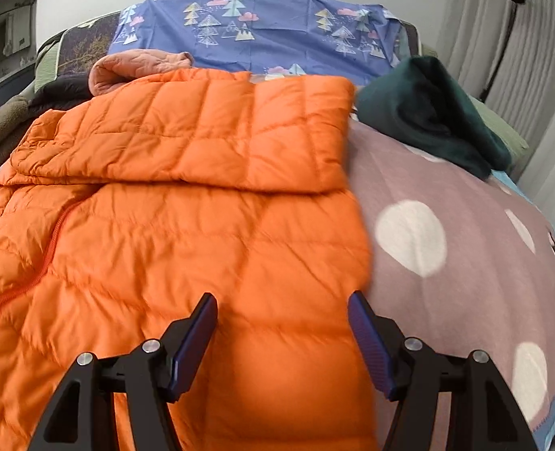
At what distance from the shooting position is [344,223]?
15.3 cm

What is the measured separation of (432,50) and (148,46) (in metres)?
1.444

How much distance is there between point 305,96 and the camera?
21.0 cm

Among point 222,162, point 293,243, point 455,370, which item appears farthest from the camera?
point 222,162

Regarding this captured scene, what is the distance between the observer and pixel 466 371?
0.175 ft

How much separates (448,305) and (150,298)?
0.193 metres

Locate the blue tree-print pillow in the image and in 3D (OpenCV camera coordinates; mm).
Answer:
[270, 23], at (-38, -898, 829)

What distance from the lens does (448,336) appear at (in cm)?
12.4

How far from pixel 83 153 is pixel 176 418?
224mm

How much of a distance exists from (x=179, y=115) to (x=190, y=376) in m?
0.217

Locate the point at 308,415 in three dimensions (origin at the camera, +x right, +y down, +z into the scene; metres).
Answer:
(0.013, 0.082, 0.083)

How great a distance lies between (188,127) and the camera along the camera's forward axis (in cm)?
20.2

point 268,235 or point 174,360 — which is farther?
point 268,235

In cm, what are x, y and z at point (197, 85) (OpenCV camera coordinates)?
(-8.7, -15.2, 22.8)

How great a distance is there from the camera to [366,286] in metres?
0.132

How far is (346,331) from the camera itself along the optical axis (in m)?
0.111

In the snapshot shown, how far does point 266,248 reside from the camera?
5.59 inches

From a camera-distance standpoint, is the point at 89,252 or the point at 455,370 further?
the point at 89,252
